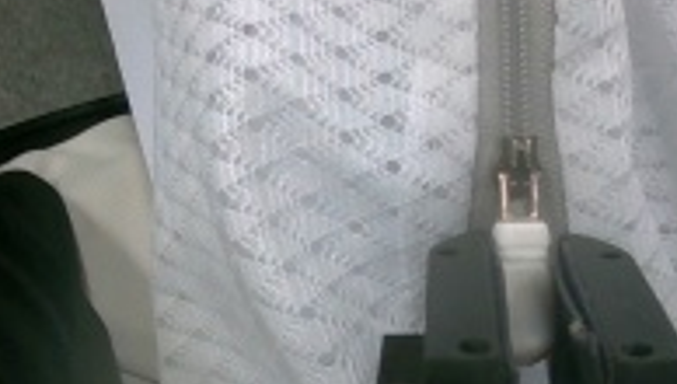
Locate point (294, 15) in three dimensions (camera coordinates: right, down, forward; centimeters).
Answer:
(-0.6, -2.8, 12.6)

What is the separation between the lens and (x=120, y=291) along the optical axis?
12.09 inches

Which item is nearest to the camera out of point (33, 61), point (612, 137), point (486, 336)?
point (486, 336)

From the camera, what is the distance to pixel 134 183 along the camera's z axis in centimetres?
33.6

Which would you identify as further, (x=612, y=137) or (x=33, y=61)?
(x=33, y=61)

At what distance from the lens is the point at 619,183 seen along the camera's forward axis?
12.4 centimetres

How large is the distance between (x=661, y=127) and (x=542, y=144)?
0.101 ft

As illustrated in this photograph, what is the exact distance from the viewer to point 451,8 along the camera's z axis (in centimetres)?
12.5

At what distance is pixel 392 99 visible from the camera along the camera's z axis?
127 mm

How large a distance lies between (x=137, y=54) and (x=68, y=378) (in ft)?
0.394

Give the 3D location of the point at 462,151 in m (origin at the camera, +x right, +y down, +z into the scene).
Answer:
(0.021, -0.007, 0.128)

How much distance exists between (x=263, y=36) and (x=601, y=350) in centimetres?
7.5

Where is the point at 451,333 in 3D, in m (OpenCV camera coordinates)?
(0.013, 0.016, 0.082)

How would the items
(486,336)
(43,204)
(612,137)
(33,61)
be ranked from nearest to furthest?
(486,336) → (612,137) → (43,204) → (33,61)

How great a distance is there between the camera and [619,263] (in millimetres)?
94

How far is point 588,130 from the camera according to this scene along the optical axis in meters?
0.122

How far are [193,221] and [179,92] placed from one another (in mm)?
24

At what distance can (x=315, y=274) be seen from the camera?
0.422 feet

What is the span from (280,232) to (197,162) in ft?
0.069

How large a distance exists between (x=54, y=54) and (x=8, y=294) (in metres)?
1.025

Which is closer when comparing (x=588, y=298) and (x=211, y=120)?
(x=588, y=298)

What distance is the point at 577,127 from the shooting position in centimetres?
12.2

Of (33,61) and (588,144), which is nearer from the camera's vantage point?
(588,144)
